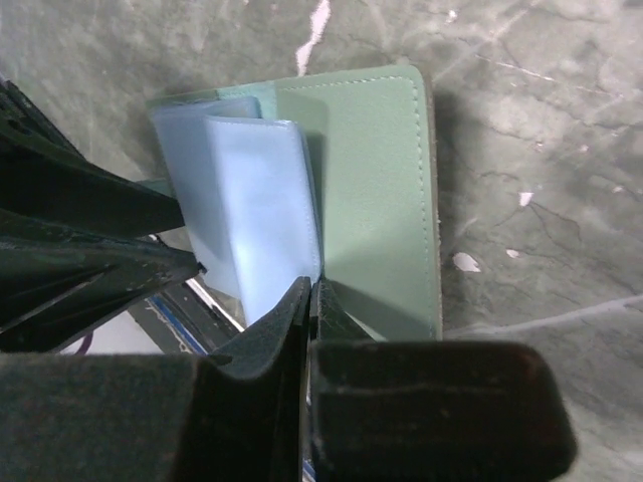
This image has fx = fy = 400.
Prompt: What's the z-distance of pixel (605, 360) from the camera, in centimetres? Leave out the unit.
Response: 11.4

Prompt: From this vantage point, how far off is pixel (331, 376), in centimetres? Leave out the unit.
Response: 3.2

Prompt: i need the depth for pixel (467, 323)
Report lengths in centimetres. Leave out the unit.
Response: 13.7

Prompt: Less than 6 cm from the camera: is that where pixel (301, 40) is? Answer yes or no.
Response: No.

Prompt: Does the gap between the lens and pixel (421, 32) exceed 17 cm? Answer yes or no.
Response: No.

